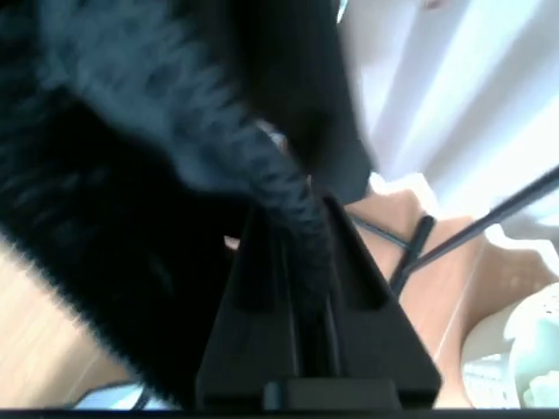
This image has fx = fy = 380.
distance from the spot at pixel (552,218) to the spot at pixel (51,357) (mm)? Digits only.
1409

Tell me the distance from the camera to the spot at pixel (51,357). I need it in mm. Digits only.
1077

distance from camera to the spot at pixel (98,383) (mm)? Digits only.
1055

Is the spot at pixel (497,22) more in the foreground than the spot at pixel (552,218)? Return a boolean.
True

